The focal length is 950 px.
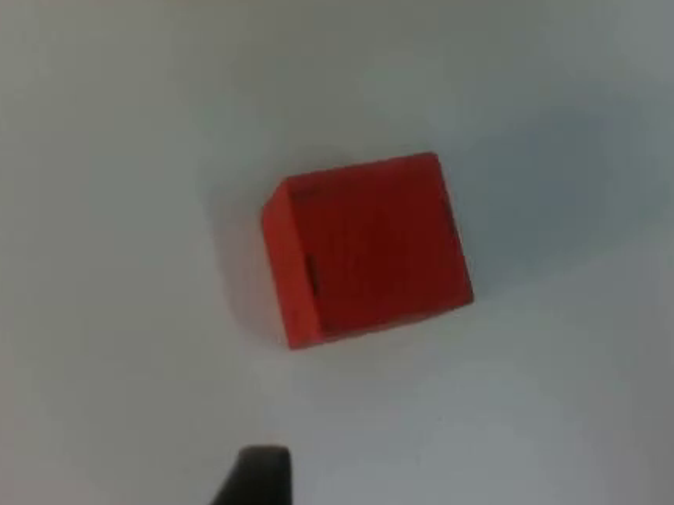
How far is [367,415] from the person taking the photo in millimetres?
317

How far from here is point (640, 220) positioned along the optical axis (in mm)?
357

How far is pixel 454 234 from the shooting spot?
288mm

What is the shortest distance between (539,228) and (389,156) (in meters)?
0.06

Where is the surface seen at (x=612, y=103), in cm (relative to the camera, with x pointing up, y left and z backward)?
(5.6, -10.4, -36.4)

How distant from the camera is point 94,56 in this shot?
319mm

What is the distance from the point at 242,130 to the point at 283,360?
0.263ft

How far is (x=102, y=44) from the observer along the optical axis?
1.053 feet

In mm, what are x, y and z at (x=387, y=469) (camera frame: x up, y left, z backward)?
(-71, -17, -315)

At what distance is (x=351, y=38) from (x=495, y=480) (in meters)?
0.16

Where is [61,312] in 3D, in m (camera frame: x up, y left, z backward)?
(-0.019, 0.087, -0.300)

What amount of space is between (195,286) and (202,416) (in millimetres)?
42

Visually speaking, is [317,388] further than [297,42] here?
No

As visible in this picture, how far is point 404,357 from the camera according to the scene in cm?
32.4

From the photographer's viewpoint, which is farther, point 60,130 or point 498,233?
point 498,233

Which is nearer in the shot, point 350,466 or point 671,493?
point 350,466

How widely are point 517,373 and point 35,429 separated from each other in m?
0.16

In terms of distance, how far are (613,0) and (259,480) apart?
0.32 m

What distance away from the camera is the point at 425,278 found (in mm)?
282

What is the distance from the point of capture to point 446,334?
329 mm

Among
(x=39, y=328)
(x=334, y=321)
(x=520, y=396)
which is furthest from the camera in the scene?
(x=520, y=396)

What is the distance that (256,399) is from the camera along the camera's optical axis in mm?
309

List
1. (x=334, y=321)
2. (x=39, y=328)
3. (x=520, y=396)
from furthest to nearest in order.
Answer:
(x=520, y=396) → (x=39, y=328) → (x=334, y=321)
